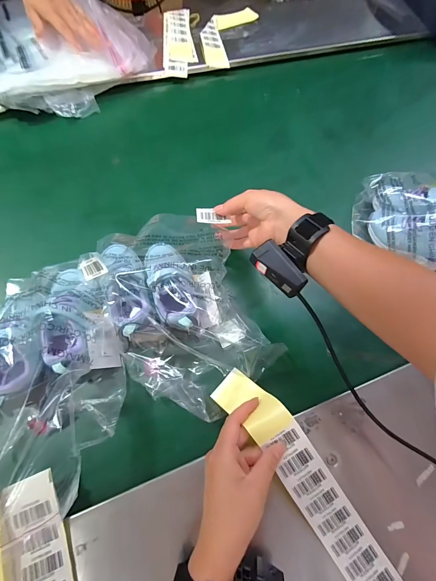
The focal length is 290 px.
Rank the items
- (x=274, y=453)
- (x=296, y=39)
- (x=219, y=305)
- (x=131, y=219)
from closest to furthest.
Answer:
(x=274, y=453), (x=219, y=305), (x=131, y=219), (x=296, y=39)

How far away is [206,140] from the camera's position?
643mm

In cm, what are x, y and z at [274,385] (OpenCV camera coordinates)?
(8.2, 13.9, 40.7)

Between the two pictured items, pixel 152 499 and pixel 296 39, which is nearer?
pixel 152 499

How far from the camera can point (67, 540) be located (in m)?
0.301

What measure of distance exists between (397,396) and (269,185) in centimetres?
43.9

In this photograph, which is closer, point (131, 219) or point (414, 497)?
point (414, 497)

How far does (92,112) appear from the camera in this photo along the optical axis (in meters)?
0.637

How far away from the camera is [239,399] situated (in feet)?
1.176

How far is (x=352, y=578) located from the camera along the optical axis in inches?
11.36

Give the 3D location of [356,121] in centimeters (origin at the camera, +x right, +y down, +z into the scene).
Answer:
(30.3, -36.7, 63.1)

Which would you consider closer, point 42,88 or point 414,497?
point 414,497

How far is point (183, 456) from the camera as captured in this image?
14.51 inches

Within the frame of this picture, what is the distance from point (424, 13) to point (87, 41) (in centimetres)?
91.0

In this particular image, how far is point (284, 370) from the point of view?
422 millimetres

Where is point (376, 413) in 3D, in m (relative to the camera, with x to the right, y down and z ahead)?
(0.221, 0.172, 0.384)

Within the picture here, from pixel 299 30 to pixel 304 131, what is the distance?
35.0 cm

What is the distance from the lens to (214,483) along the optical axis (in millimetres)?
280

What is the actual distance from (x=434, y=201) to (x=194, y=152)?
0.459m

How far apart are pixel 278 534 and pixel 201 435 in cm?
21.4

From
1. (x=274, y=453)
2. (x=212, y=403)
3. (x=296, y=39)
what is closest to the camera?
(x=274, y=453)

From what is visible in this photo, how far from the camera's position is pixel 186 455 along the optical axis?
37.0cm

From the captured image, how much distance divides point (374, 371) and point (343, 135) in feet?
1.644
